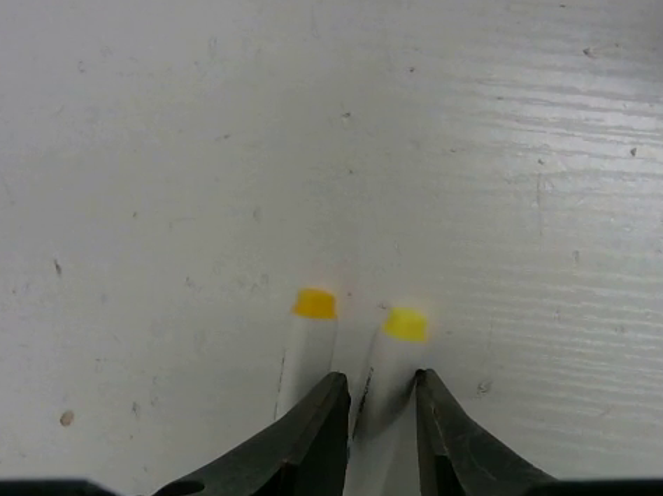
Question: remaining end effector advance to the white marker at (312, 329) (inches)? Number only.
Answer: 0.5

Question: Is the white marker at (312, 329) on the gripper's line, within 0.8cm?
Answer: no

